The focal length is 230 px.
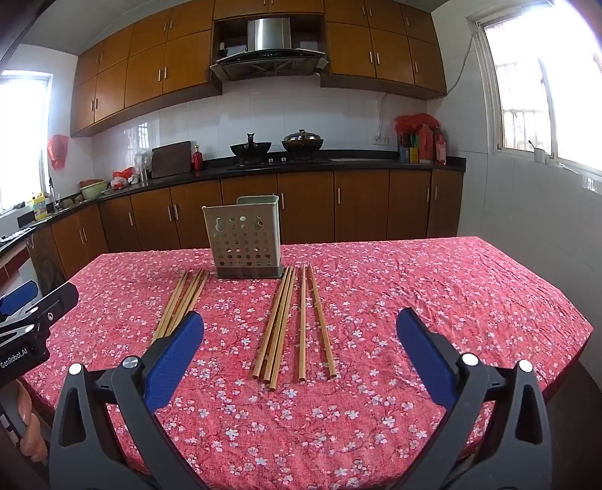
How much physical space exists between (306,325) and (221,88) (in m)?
2.101

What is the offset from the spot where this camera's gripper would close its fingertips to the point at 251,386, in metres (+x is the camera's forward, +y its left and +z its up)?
(0.082, 0.054, -0.114)

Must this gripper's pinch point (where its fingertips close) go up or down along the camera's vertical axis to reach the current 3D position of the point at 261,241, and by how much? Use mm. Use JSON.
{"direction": "up", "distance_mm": 42}

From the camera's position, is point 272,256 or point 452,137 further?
point 452,137

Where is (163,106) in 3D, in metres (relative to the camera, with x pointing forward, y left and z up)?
(1.569, 1.255, 1.268)

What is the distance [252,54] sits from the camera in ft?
3.963

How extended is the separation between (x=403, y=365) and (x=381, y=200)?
4.925 feet

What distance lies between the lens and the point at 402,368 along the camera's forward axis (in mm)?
220

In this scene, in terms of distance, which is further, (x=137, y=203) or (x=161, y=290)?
(x=137, y=203)

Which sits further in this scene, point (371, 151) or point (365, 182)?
point (371, 151)

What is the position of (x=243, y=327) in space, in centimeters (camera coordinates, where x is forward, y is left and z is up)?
(30.2, 7.9, -11.4)

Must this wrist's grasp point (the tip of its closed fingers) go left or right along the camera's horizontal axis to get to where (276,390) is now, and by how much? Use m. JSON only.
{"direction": "left", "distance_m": 0.026}

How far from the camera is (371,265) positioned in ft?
1.503

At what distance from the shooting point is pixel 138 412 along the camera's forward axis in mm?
40

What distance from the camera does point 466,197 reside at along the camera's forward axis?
1.561 m

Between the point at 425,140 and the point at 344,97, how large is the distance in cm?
80.8

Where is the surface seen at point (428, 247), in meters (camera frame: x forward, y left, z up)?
(0.531, -0.326, -0.005)

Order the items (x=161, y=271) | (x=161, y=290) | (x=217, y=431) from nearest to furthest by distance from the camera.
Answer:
(x=217, y=431), (x=161, y=290), (x=161, y=271)

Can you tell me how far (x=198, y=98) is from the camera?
1628 millimetres

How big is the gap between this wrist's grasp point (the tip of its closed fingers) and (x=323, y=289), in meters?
0.263

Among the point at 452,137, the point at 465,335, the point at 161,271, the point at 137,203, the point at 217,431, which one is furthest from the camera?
the point at 452,137

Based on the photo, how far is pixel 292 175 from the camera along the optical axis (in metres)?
1.461

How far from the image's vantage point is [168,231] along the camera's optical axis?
1.501m

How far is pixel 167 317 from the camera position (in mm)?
309

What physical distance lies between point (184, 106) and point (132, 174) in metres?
0.814

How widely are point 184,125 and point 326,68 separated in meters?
1.328

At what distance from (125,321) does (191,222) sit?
1.328m
